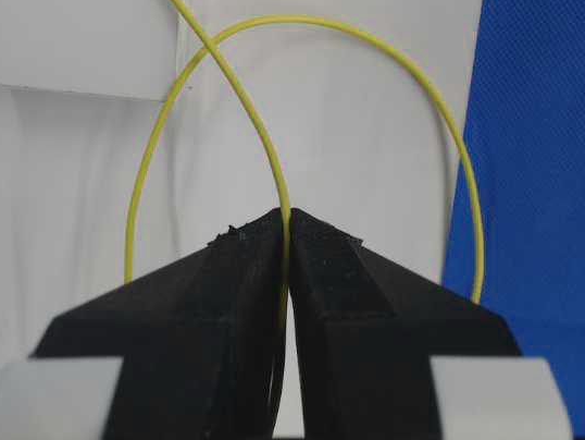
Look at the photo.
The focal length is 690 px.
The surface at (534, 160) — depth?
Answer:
23.3 centimeters
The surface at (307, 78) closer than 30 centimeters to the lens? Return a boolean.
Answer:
True
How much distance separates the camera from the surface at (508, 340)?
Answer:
7.4 centimeters
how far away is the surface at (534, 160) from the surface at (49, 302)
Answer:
17.1 centimeters
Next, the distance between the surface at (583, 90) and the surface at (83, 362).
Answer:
20.4 centimeters
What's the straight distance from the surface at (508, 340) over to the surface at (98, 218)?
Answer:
17.9 centimeters
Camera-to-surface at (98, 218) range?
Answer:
22.9 centimeters
